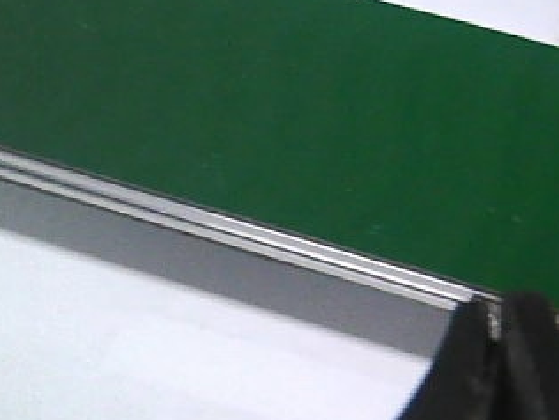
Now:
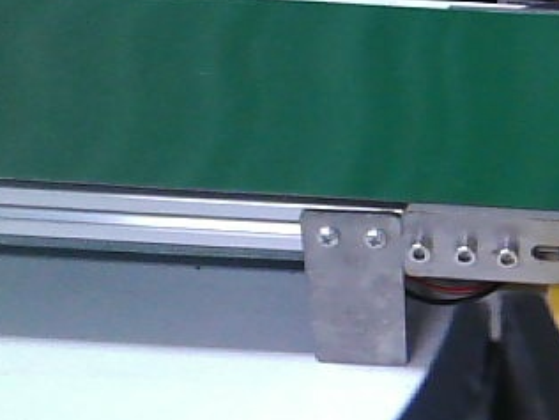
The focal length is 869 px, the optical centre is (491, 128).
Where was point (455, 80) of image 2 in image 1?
out of view
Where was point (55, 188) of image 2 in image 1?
[292, 231]
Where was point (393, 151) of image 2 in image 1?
[555, 244]
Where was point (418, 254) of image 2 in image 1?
hidden
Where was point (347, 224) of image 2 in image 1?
hidden
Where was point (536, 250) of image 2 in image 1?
out of view
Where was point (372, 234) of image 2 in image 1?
hidden
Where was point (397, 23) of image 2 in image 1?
out of view
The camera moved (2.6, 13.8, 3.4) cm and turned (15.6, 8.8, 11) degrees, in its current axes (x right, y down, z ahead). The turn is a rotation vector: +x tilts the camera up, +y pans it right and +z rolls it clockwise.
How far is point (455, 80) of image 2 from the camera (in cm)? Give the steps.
Same point in image 1: out of view, so can't triangulate
Depth by eye ≈ 35.5 cm
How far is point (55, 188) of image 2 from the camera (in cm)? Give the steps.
Same point in image 1: (292, 231)
Lens distortion: small
Corrected for the turn = (292, 231) rotated by (-15.6, -8.8, -11) degrees = (174, 553)
Shift in y = 553 - 188 = 365 px
Pixels from centre = 553 - 128 = 425 px
Depth = (focal length × move down - pixels from centre × move ahead) / shift = (869 × 13.8 - 425 × 3.4) / 365 = (11992.2 - 1445) / 365 = 10547.2 / 365 = 28.9 cm
